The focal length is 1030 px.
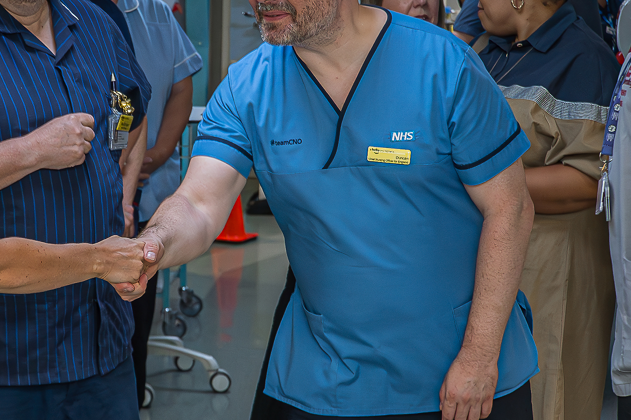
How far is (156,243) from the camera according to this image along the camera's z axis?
189cm

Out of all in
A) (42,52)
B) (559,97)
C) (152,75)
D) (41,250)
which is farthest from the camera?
(152,75)

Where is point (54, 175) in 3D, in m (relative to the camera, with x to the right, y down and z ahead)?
(-0.53, -0.07, 2.03)

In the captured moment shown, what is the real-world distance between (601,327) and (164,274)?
279 centimetres

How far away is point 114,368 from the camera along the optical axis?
2.16 meters

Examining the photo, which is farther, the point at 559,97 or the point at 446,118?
the point at 559,97

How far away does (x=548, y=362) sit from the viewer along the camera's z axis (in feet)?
8.38

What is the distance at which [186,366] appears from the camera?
4558 mm

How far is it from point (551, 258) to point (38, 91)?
4.21 feet

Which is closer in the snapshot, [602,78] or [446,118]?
[446,118]

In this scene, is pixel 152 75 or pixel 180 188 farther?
pixel 152 75

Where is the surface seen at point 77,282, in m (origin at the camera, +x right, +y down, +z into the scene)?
(-0.44, 0.13, 1.87)

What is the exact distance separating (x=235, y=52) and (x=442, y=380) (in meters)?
7.39

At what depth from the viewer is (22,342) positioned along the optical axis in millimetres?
1978

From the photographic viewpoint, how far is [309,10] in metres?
1.86

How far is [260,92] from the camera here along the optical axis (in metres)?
1.97

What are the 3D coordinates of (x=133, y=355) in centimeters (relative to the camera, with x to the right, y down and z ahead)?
(-54, 43, 303)

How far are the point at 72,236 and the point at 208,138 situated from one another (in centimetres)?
35

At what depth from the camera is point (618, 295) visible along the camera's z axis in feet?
6.58

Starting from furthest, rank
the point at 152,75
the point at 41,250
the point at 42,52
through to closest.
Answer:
the point at 152,75
the point at 42,52
the point at 41,250

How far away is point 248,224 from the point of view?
771 cm

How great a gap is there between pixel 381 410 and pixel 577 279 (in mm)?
851

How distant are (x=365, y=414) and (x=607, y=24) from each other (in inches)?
123
